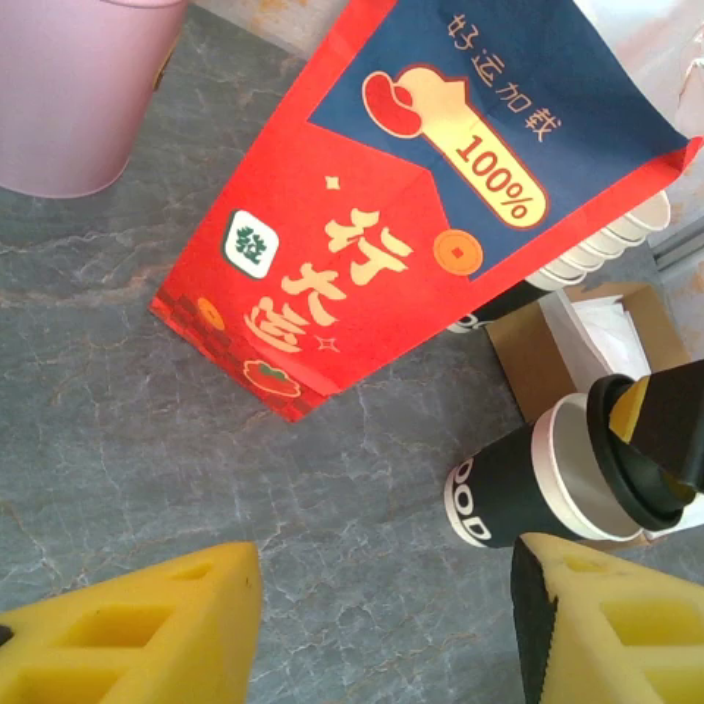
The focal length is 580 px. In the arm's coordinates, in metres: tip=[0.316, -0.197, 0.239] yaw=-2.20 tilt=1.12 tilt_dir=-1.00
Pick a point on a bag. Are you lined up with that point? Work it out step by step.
Bag: at (451, 143)
Going straight down, the gripper lands at: (85, 648)
Error right in the picture ≈ 0.039 m
Error up in the picture ≈ 0.147 m
Picture right, in the arm's axes = (cos(yaw), sin(yaw)) = (cos(-2.20), sin(-2.20)) = (-0.589, -0.808)
Picture up, in the arm's axes = (-sin(yaw), cos(yaw)) = (0.808, -0.589)
Move = error right × picture right + error up × picture up = 0.039 × (-0.589, -0.808) + 0.147 × (0.808, -0.589) = (0.096, -0.118) m
Target = tip + move = (0.316, -0.197) + (0.096, -0.118) = (0.412, -0.315) m
Distance to move = √(0.096² + (-0.118)²) = 0.152 m
Lined up (within 0.02 m)? 0.152 ≥ 0.02, so no
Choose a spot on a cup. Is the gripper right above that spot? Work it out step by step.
Cup: at (536, 480)
Going straight down, the gripper lands at: (85, 648)
Error right in the picture ≈ 0.196 m
Error up in the picture ≈ 0.088 m
Picture right, in the arm's axes = (cos(yaw), sin(yaw)) = (cos(-2.20), sin(-2.20)) = (-0.589, -0.808)
Picture up, in the arm's axes = (-sin(yaw), cos(yaw)) = (0.808, -0.589)
Move = error right × picture right + error up × picture up = 0.196 × (-0.589, -0.808) + 0.088 × (0.808, -0.589) = (-0.044, -0.210) m
Target = tip + move = (0.316, -0.197) + (-0.044, -0.210) = (0.272, -0.407) m
Distance to move = √((-0.044)² + (-0.210)²) = 0.215 m
Lined up (within 0.02 m)? 0.215 ≥ 0.02, so no
